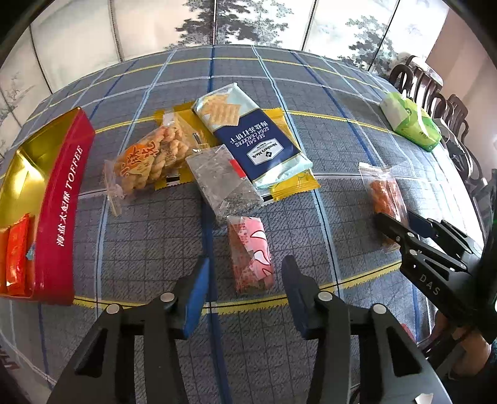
As the frame is displayed, does the plaid counter cloth at (245, 352) sit down or up from the red packet at (251, 257)?
down
With fingers that open to 5 centimetres, is the red packet at (251, 257) too wide for the gripper to close around it? (Y/N)
N
